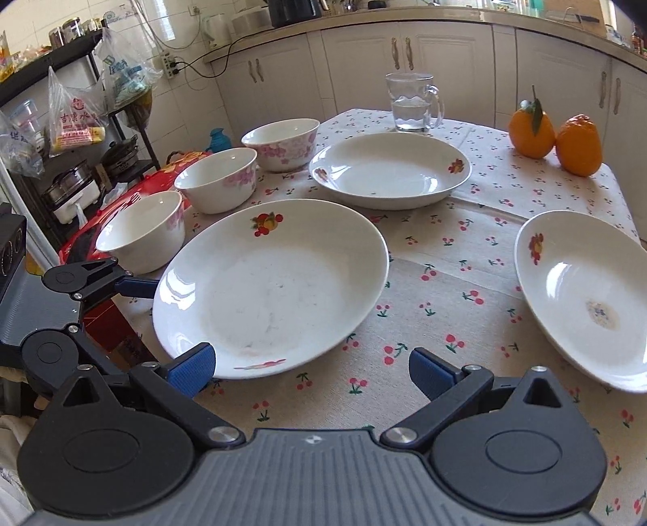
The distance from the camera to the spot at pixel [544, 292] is 7.1 in.
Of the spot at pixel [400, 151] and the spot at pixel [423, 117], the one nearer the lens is the spot at pixel [400, 151].
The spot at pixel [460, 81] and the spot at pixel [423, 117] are 29.7 in apart.
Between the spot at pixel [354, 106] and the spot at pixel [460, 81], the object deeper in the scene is the spot at pixel [354, 106].
